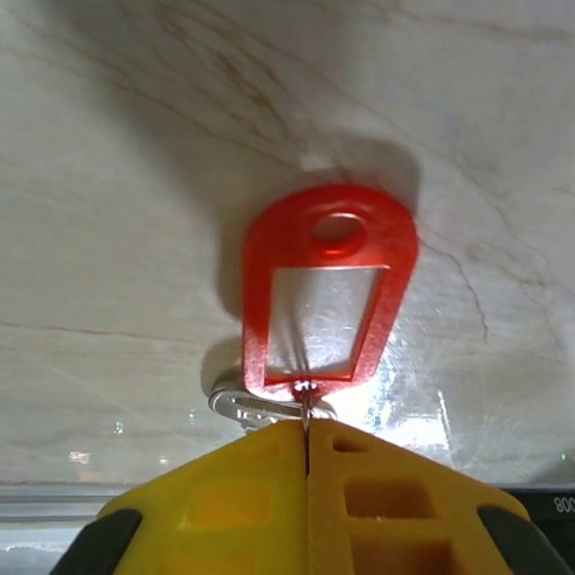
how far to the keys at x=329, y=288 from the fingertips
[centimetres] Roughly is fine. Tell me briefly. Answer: The keys at x=329, y=288 is 3 cm away.
